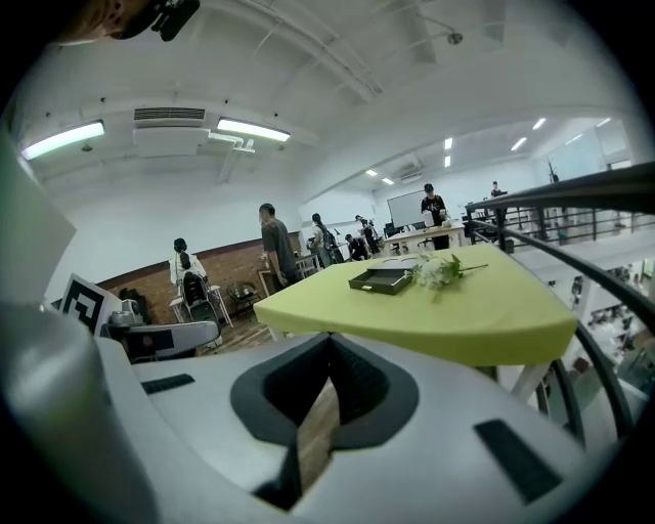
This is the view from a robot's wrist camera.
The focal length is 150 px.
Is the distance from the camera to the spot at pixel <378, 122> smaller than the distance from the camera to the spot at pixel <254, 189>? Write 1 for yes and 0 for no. 1
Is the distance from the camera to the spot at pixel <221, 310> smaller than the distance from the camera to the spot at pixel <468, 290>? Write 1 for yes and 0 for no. 0
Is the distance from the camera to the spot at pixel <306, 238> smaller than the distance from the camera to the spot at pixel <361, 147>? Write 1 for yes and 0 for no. 0
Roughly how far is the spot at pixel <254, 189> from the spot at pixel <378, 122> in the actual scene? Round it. 2.8 metres
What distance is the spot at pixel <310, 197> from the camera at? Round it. 3.6 metres
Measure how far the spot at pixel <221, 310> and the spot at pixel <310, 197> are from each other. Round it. 3.1 metres
